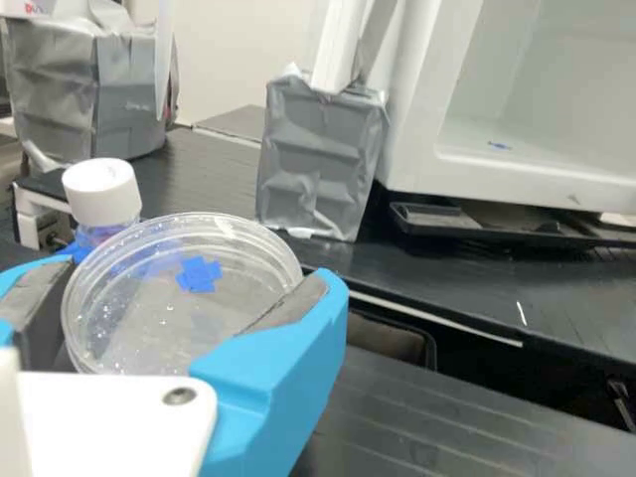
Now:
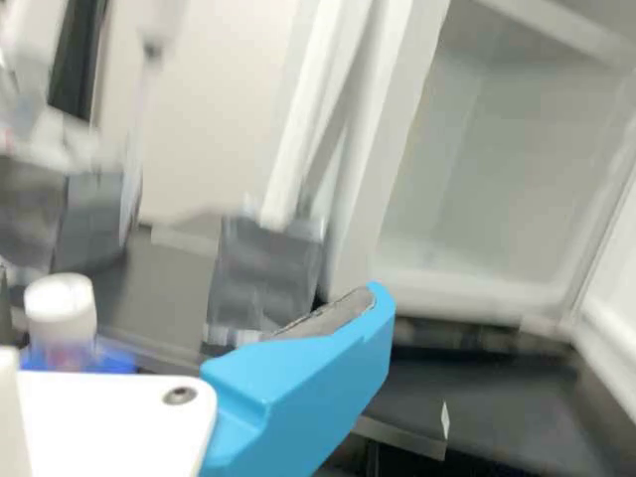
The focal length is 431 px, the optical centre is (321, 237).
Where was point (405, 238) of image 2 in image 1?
[470, 124]
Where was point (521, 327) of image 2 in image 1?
[603, 215]
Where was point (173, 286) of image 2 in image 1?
[219, 177]
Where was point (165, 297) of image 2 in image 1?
[212, 186]
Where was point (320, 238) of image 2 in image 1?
[381, 105]
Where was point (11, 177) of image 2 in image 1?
[39, 53]
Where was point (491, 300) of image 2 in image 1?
[574, 186]
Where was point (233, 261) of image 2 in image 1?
[281, 139]
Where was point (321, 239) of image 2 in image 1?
[382, 109]
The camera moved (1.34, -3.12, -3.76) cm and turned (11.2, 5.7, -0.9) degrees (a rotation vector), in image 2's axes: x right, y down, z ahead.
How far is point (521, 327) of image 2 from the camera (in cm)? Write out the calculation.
Match in image 1: (603, 215)
Lens distortion: small
With the camera's turn undone = (603, 215) rotated by (-11.2, -5.7, 0.9) degrees = (547, 303)
Disparity in x = 547 - 521 = 26 px
Pixels from centre = 547 - 321 = 226 px
Depth = (focal length · move right - pixels from centre · move ahead) / disparity = (431 · 1.34 - 226 · (-3.76)) / 26 = (577.54 - (-849.76)) / 26 = 1427.3 / 26 = 54.9 cm
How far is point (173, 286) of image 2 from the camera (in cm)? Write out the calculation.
Match in image 1: (219, 177)
Lens distortion: small
With the camera's turn undone = (219, 177) rotated by (-11.2, -5.7, 0.9) degrees = (174, 259)
Disparity in y = 259 - 286 = -27 px
Pixels from centre = 259 - 237 = 22 px
Depth = (focal length · move down - pixels from centre · move ahead) / disparity = (431 · (-3.12) - 22 · (-3.76)) / (-27) = (-1344.72 - (-82.72)) / (-27) = -1262 / (-27) = 46.7 cm
